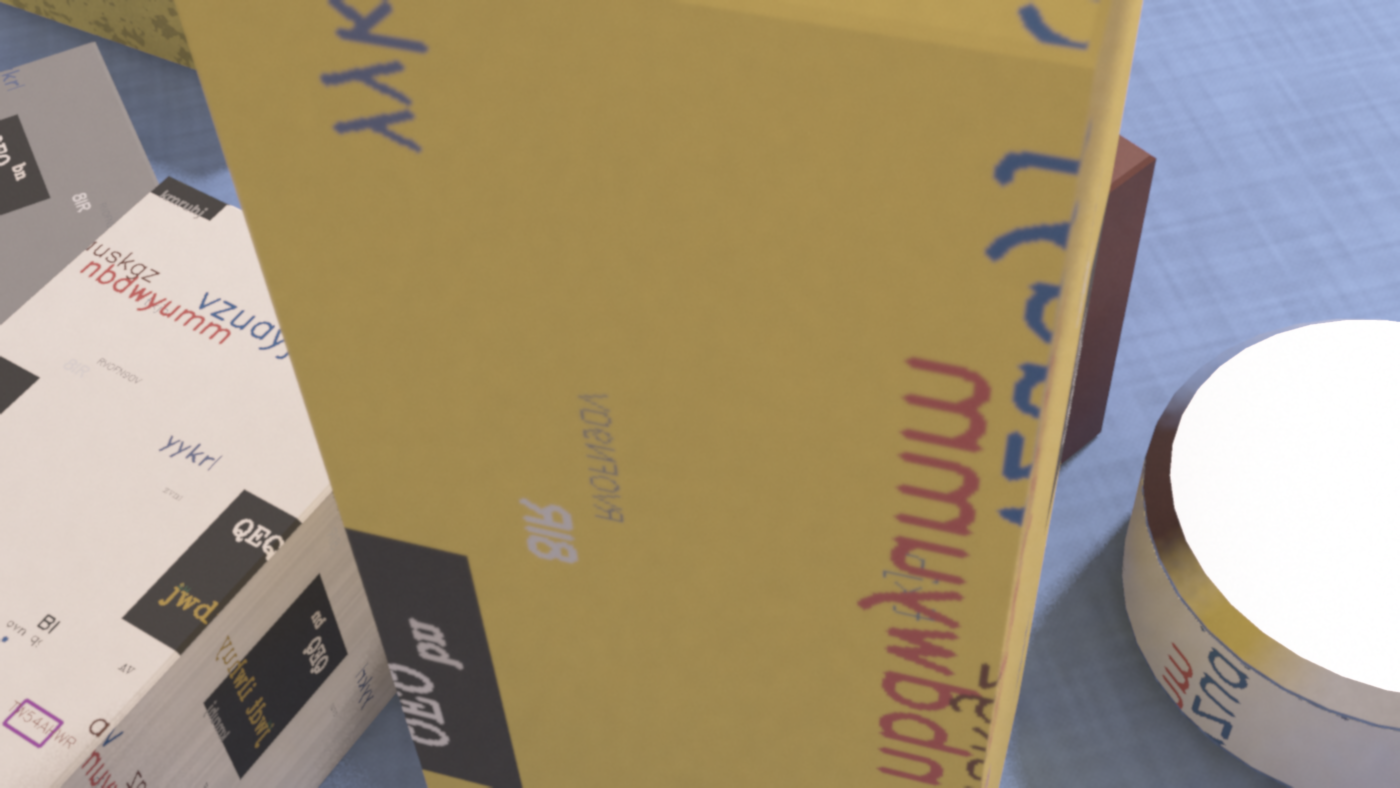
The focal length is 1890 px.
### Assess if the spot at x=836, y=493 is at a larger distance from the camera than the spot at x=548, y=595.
No.

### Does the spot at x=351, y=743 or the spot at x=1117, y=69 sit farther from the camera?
The spot at x=351, y=743.

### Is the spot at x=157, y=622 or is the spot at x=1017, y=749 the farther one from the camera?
The spot at x=1017, y=749.

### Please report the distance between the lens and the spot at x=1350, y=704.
Approx. 0.292 m.

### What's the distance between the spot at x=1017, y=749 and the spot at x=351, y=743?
Approx. 0.116 m.

